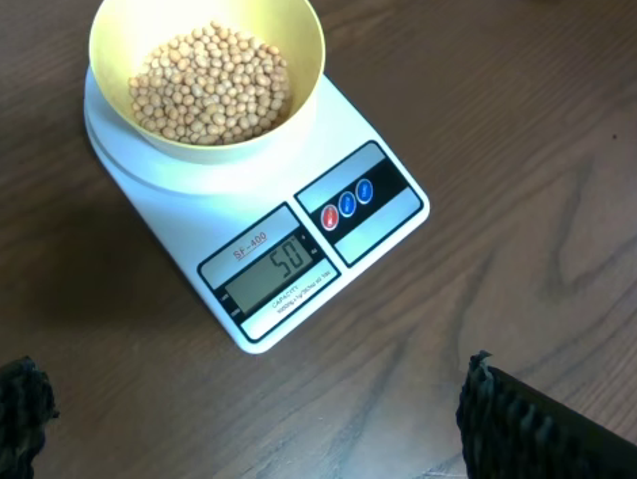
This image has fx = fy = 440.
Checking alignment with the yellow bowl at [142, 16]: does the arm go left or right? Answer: left
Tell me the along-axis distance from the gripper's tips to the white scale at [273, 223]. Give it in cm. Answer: ~16.8 centimeters
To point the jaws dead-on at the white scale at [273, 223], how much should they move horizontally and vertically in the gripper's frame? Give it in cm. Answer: 0.8 centimeters to the right, 3.7 centimeters down
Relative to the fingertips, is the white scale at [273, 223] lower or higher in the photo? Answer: higher
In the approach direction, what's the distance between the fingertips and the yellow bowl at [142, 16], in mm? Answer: ~204 millimeters
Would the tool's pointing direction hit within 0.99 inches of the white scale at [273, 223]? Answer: nope
